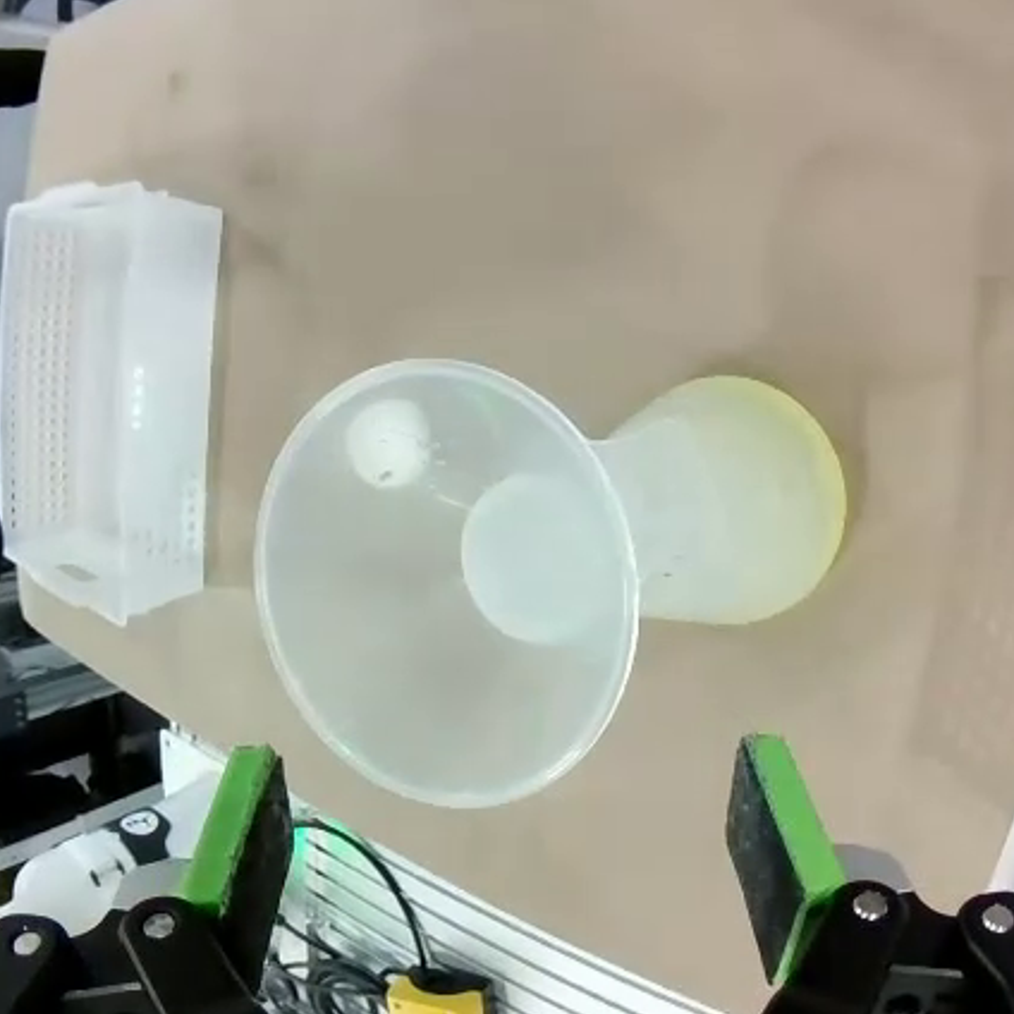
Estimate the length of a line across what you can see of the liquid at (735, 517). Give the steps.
Physical size ≈ 10.4 cm
Edge pixels: (696, 379), (764, 618)
Size in the image = sqrt((764 - 696)^2 + (618 - 379)^2) = 248 px
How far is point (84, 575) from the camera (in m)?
0.602
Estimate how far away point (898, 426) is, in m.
0.321
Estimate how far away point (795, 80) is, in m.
0.318
